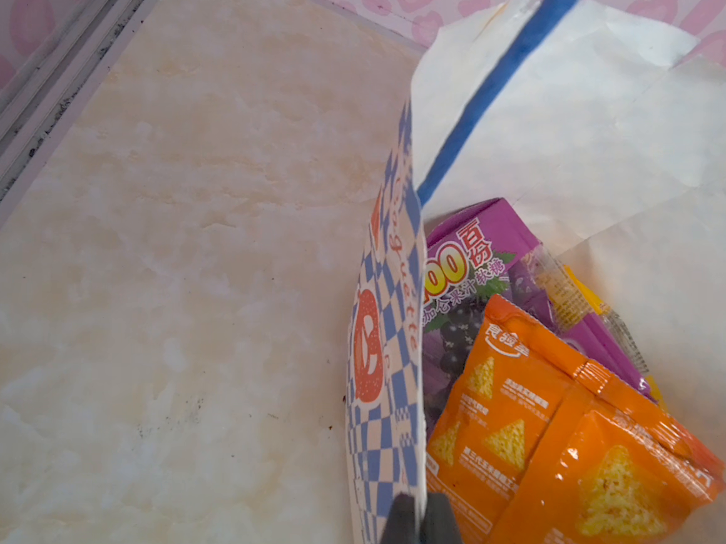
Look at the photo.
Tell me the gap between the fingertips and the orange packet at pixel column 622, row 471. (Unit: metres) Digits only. 0.172
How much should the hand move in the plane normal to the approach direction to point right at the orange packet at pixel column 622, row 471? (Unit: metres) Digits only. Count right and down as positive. (0.109, 0.097)
